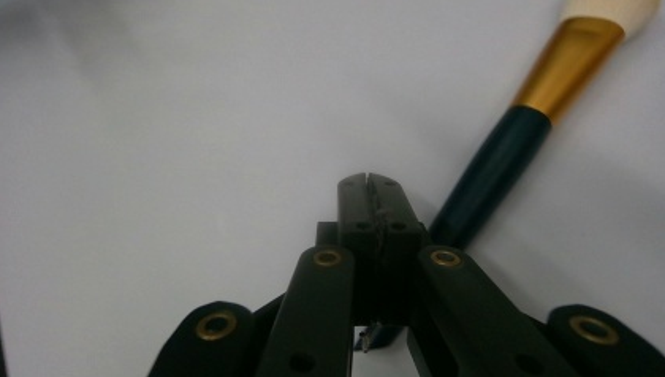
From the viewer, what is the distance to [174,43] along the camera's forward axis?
21.2 centimetres

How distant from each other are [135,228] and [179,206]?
24mm

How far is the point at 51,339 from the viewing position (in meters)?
0.14

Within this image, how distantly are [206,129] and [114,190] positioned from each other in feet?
0.18

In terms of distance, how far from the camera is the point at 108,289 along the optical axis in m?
0.15

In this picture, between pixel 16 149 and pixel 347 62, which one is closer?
pixel 347 62

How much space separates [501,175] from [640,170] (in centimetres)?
4.4

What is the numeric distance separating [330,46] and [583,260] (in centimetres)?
14.0

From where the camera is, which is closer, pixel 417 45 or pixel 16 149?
pixel 417 45

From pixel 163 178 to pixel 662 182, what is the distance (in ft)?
0.64

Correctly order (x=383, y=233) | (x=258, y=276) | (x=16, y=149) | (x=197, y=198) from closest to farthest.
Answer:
(x=383, y=233) → (x=258, y=276) → (x=197, y=198) → (x=16, y=149)

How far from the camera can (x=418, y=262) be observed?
0.240 ft

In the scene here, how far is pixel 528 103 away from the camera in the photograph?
0.398 feet

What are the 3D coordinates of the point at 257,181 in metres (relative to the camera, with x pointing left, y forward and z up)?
(0.033, 0.150, 0.003)

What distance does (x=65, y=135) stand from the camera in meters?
0.20

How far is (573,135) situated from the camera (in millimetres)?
122

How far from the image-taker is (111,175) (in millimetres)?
176

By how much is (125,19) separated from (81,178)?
0.13m

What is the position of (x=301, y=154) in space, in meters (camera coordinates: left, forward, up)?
(0.013, 0.150, 0.015)

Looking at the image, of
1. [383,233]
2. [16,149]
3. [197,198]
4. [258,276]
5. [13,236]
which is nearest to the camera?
[383,233]

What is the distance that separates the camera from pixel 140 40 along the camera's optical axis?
0.738 ft

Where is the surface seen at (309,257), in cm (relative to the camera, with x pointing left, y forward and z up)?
(0.5, 7.4, -1.5)

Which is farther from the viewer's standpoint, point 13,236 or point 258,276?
point 13,236
